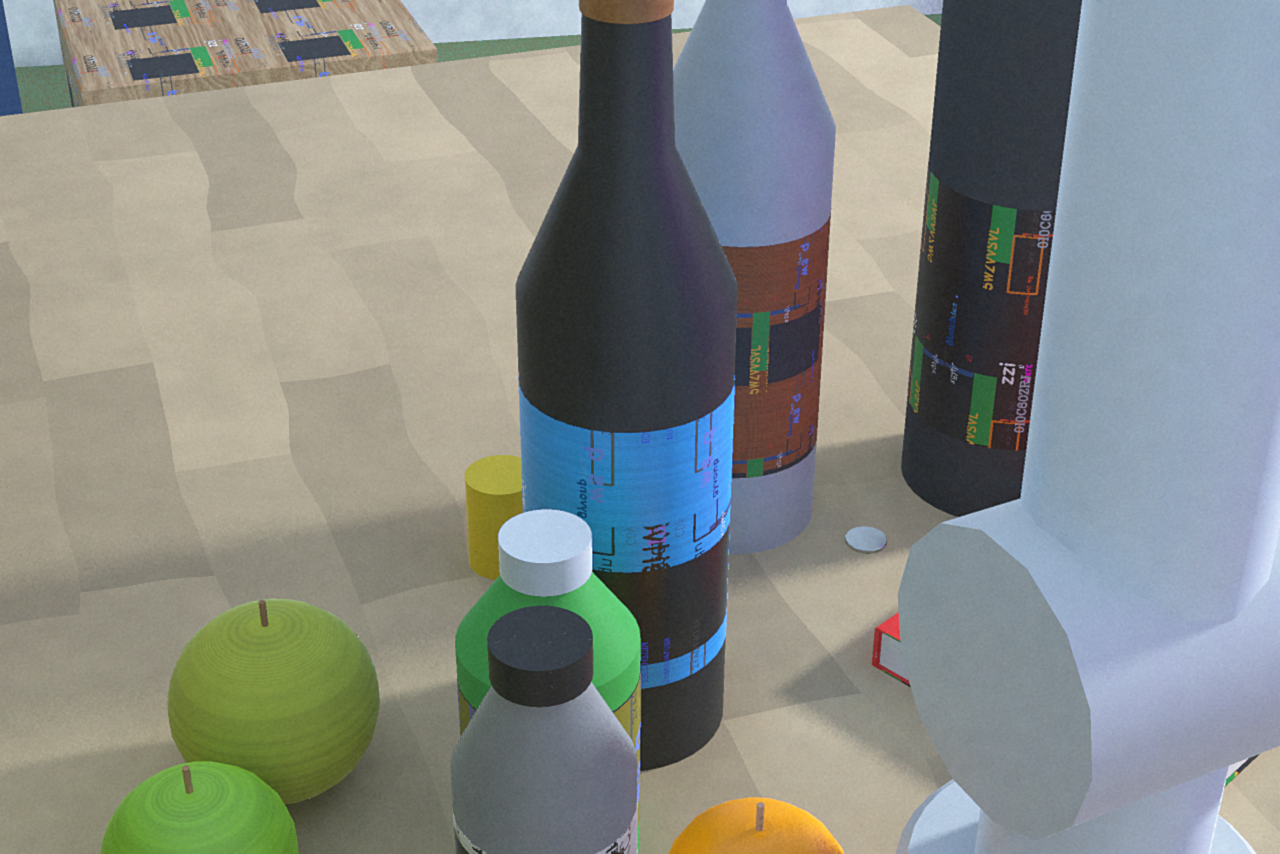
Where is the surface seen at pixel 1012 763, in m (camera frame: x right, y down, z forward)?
(0.107, 0.097, 0.545)

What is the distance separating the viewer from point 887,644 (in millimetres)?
758

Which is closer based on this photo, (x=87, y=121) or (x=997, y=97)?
(x=997, y=97)

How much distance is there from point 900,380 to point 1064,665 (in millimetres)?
461

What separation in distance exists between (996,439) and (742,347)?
13.1 centimetres

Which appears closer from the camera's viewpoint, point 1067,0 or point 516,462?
point 1067,0

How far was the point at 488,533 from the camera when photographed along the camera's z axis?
31.61 inches

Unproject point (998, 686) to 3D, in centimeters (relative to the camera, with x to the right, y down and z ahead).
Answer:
(10.3, 7.4, 54.2)

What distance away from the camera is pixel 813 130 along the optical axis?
744mm

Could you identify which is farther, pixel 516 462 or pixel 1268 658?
pixel 516 462

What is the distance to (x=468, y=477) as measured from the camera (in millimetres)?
802

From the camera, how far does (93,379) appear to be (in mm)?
959

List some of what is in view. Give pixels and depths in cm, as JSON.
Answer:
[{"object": "bottle", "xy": [636, 372], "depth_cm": 62.1}]

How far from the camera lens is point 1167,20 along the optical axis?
0.44 metres

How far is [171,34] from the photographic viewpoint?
8.471 feet

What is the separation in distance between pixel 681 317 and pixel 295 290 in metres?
0.47

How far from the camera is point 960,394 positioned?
826 mm

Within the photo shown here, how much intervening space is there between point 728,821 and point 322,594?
0.861 feet
